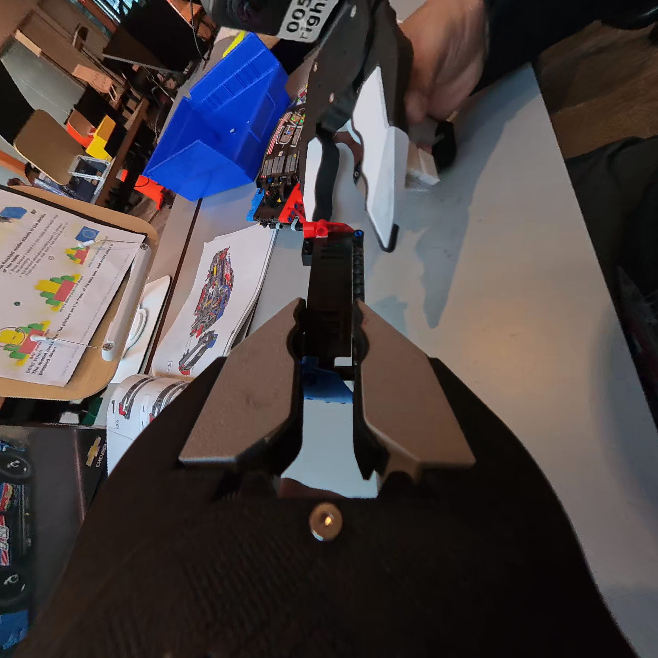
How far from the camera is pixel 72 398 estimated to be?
388 mm

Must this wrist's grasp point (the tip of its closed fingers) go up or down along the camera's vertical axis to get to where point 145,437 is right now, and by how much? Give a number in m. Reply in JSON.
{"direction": "down", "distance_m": 0.042}

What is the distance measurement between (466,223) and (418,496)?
22.1 centimetres

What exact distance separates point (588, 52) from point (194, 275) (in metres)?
1.43

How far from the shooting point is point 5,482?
0.37m

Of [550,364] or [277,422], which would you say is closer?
[277,422]

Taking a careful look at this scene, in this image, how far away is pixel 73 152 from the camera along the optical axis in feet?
5.20

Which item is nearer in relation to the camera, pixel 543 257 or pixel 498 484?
pixel 498 484

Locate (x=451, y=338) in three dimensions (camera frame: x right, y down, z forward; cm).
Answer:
(8.9, 0.7, 19.9)

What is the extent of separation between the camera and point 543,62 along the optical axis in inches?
39.29

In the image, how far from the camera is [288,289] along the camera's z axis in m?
0.33

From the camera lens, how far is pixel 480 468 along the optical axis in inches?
2.45

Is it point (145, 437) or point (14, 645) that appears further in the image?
point (14, 645)

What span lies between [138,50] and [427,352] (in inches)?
42.02

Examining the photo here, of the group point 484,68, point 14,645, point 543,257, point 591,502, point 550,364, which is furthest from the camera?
point 14,645

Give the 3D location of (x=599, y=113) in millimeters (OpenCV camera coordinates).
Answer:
(814, -648, 832)

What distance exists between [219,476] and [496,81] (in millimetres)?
366

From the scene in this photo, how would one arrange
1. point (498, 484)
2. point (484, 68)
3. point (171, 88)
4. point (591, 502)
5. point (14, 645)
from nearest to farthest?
point (498, 484)
point (591, 502)
point (484, 68)
point (14, 645)
point (171, 88)

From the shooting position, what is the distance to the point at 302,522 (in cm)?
5.0

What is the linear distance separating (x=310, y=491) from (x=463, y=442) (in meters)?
0.19

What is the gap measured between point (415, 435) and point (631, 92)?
133.0 cm

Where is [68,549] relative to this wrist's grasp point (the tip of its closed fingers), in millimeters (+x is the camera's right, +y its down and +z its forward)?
(-386, 343, 258)

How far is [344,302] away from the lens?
14.3 cm

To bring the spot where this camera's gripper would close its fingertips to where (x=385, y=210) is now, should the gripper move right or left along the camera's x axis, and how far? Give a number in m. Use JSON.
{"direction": "right", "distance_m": 0.032}

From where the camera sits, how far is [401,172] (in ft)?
0.51

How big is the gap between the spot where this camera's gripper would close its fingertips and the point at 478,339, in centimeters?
11.1

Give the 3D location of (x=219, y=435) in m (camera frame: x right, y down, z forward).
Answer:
(-0.027, 0.027, 0.069)
